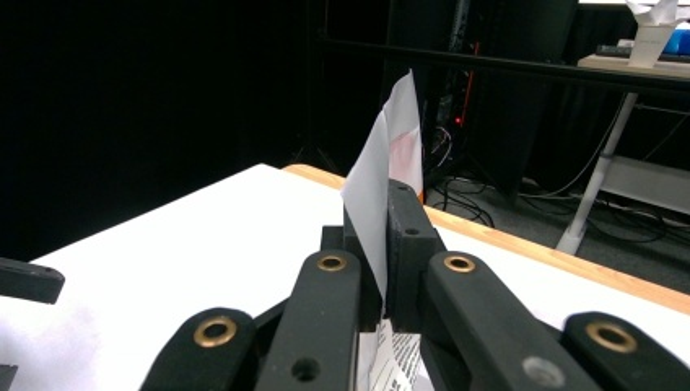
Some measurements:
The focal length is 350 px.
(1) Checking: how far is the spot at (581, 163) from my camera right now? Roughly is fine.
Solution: ~1.7 m
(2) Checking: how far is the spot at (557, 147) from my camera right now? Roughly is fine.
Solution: ~1.7 m
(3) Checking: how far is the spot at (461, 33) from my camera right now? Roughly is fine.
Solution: ~1.7 m
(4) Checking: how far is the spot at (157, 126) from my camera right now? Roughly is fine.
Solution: ~1.0 m
